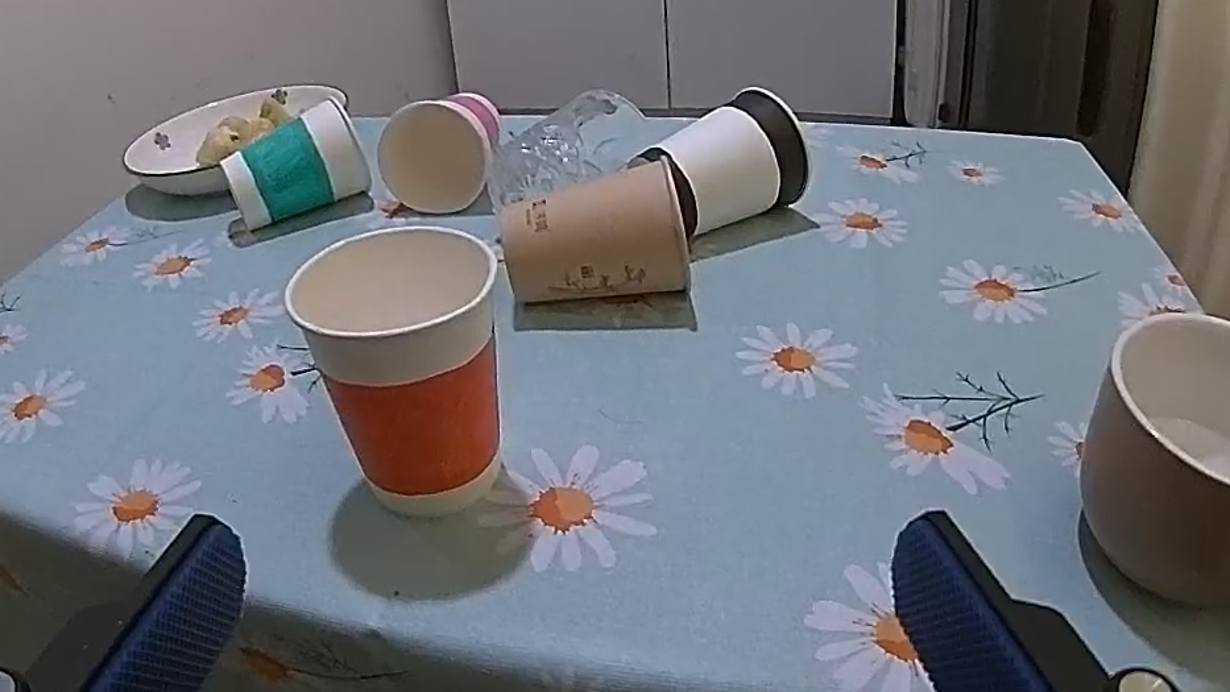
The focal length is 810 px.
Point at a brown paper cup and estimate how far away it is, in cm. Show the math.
Position in the image: (612, 232)
Edges: (581, 183), (606, 297)
Size in pixels = √((606 − 581)² + (297 − 183)²) = 117 px
True size ≈ 5.7 cm
Distance = focal length × true size / size in pixels = 810 × 5.7 / 117 = 39.5 cm
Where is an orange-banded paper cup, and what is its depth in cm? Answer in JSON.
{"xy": [422, 440], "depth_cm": 27.5}
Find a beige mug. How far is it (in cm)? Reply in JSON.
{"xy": [1191, 471], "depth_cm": 18.2}
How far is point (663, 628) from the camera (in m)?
0.246
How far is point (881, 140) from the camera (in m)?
0.582
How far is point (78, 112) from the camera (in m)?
0.853
